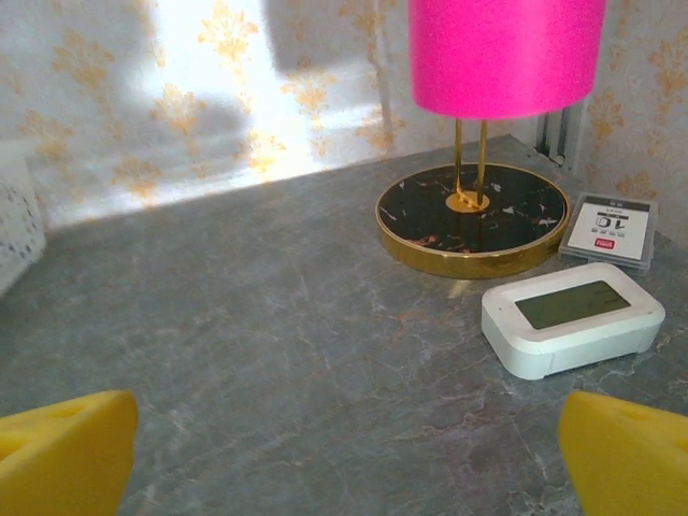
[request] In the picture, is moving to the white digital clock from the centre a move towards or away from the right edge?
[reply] towards
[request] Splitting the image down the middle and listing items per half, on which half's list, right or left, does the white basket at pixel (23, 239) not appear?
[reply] right
